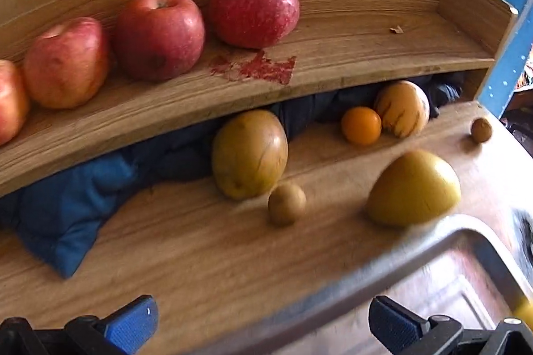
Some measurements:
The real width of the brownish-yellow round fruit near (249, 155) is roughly fifty-two millimetres.
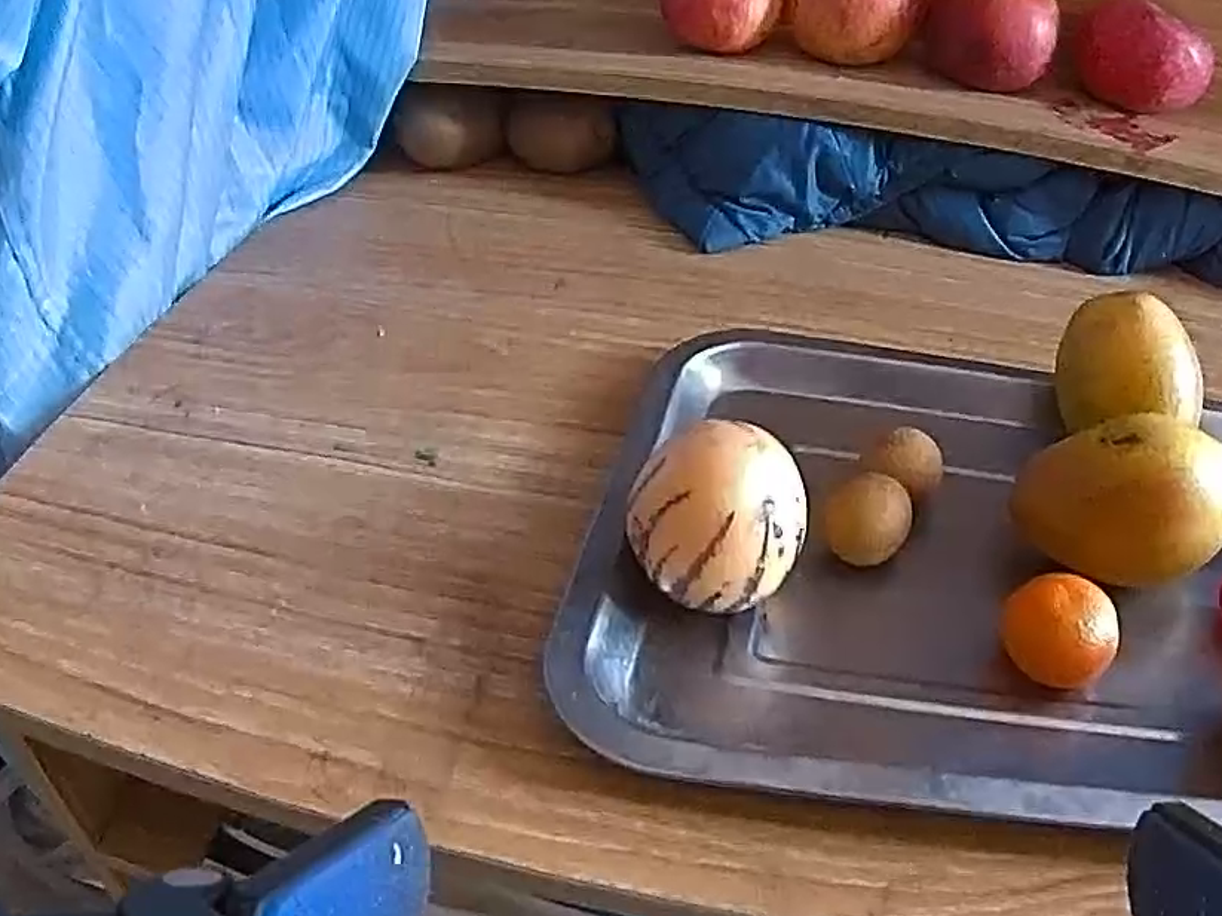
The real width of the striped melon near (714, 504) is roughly forty-nine millimetres.
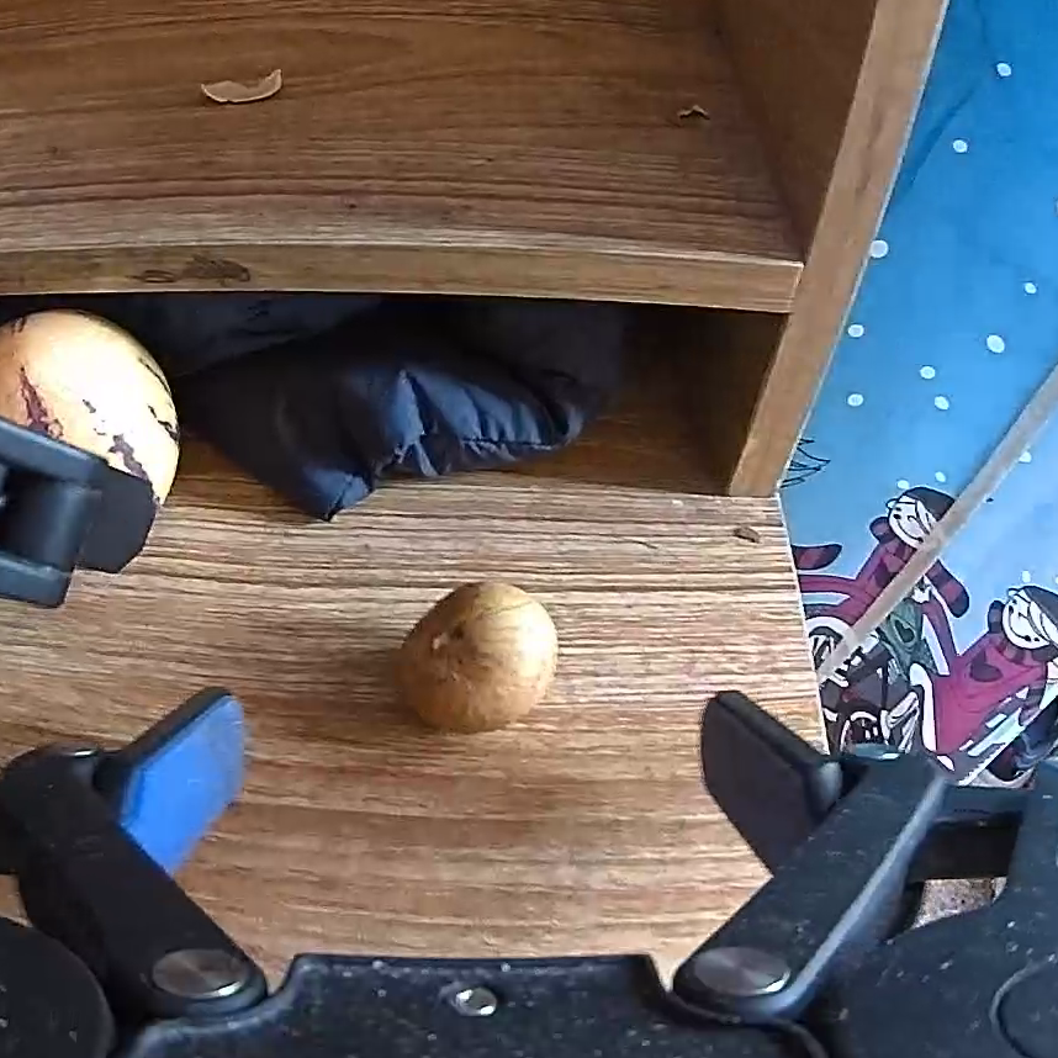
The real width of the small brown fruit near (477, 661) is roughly twenty-nine millimetres.
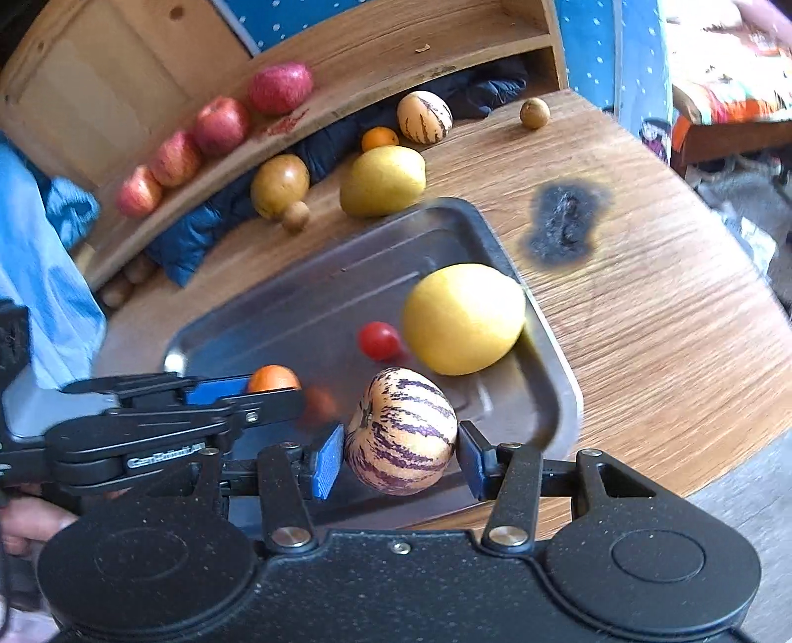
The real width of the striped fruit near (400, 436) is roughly thirty-nine millimetres.
